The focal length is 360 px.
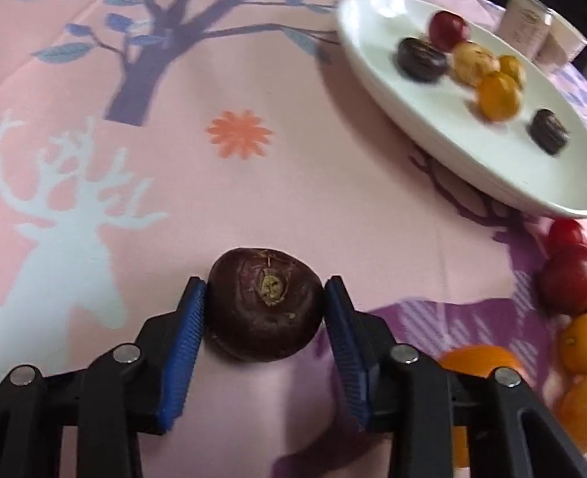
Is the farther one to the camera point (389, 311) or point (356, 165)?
point (356, 165)

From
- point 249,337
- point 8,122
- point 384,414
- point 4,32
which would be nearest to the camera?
point 384,414

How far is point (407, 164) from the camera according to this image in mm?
189

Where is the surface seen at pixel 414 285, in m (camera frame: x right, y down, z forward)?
(0.054, 0.021, 0.153)

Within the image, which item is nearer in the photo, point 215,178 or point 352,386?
point 352,386

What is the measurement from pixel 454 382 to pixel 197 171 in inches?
5.23

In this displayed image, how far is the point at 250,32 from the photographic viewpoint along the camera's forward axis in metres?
0.222

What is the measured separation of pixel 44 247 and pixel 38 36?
0.183 meters

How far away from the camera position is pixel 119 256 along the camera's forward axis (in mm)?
128

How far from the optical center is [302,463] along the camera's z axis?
4.19 inches

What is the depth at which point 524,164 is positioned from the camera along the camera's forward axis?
0.216m

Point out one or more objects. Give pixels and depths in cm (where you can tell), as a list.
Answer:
- water chestnut (265, 303)
- pink tablecloth (212, 178): 15.6 cm

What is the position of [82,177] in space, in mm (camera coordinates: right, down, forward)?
(-95, -26, 139)

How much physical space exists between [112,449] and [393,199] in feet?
0.525

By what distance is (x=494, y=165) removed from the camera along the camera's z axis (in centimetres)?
20.3

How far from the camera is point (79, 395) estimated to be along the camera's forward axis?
6.1cm

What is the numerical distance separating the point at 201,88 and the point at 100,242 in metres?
0.107

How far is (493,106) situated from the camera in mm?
215
